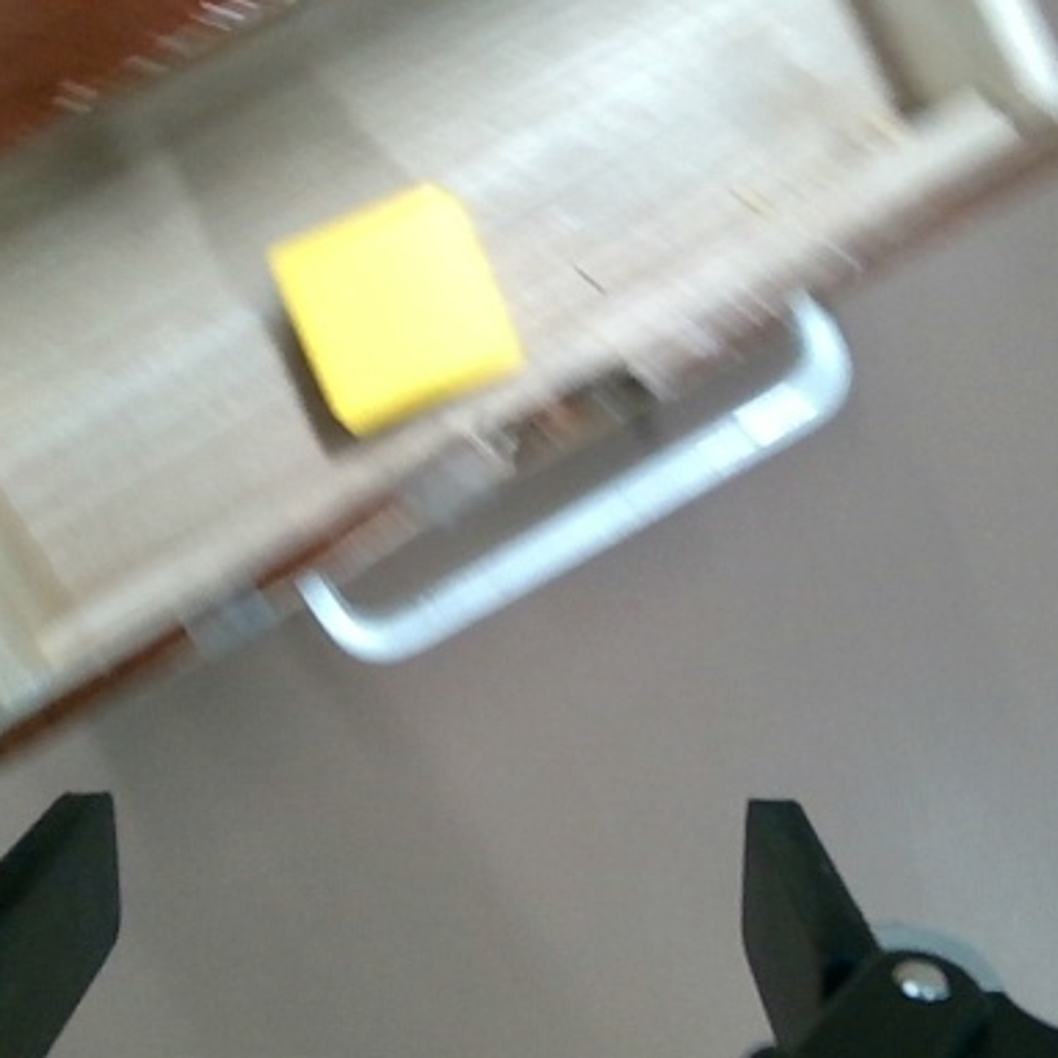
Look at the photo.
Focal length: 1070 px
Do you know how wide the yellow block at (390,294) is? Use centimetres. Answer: approx. 5.0 cm
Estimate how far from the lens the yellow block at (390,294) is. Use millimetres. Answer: approx. 268 mm
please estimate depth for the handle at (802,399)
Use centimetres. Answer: approx. 30.3 cm
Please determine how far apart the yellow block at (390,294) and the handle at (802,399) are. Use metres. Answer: approx. 0.120 m
